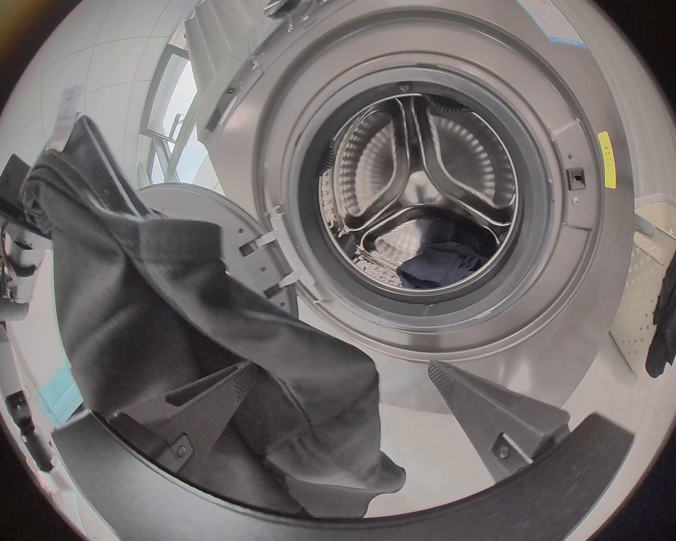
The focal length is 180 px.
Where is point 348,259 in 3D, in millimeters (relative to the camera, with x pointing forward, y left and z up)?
(341, -18, 20)

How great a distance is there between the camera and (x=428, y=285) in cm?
35.6

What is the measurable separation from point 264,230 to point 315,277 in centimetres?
11.3

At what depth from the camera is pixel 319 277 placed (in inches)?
11.52

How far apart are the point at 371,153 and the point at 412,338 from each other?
0.451 meters

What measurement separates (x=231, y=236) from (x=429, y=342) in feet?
1.125

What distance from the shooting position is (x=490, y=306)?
0.175 m

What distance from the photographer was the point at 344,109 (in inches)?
6.43

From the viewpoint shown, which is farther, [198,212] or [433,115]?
[433,115]

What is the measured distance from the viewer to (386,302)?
29.2 centimetres

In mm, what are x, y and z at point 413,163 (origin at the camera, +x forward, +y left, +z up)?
(370, -174, 249)

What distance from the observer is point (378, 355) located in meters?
0.316

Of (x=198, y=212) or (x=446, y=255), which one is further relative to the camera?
(x=446, y=255)

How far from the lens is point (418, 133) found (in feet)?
1.107

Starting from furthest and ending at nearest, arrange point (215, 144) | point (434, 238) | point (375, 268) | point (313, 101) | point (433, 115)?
point (375, 268)
point (434, 238)
point (433, 115)
point (215, 144)
point (313, 101)

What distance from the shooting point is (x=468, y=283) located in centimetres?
24.1

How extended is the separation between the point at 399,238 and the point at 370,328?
29.8 cm
